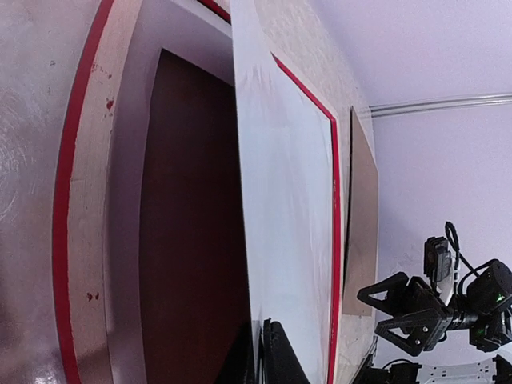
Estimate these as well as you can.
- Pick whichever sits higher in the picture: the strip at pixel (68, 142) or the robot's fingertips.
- The strip at pixel (68, 142)
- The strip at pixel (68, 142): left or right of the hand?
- Left
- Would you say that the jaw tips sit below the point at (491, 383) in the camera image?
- No
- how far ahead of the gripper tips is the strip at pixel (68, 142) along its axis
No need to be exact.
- Around 4 centimetres
